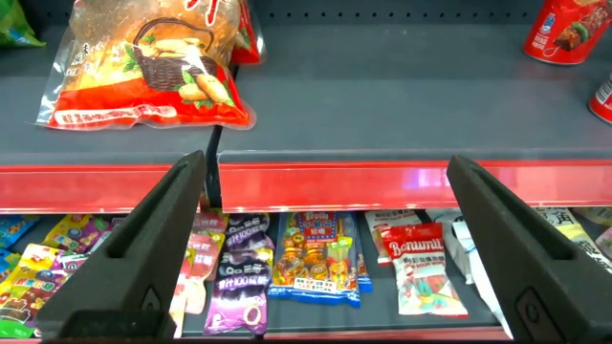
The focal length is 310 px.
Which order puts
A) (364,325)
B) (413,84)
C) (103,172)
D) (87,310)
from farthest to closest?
(364,325)
(413,84)
(103,172)
(87,310)

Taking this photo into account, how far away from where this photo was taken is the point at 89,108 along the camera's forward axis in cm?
24.3

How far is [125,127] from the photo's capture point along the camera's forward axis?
0.798 feet

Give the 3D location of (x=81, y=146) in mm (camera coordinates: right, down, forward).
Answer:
(-166, -22, 229)

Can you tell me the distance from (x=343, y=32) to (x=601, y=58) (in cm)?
30.4

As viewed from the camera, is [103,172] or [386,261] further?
[386,261]

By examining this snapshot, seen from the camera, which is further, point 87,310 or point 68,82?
point 68,82

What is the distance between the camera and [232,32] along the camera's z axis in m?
0.278

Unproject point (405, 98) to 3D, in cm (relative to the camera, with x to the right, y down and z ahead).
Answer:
(9.3, -7.2, 28.6)

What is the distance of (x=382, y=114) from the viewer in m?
0.267

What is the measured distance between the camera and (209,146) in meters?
0.232

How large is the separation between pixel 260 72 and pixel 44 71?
0.213m

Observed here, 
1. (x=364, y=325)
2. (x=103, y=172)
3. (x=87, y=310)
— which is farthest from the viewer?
(x=364, y=325)

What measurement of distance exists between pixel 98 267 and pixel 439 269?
0.576 metres

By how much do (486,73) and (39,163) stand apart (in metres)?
0.410

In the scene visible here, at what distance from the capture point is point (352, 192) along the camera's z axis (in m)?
0.235

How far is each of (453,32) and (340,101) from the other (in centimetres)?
22.6

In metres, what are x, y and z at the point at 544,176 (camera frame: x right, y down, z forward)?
(0.194, 0.000, 0.248)

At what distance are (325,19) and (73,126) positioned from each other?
0.303m

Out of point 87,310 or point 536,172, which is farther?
point 536,172

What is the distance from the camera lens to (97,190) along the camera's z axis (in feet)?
0.743

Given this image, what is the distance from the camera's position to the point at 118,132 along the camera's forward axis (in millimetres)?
241

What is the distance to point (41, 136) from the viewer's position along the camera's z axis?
9.32 inches
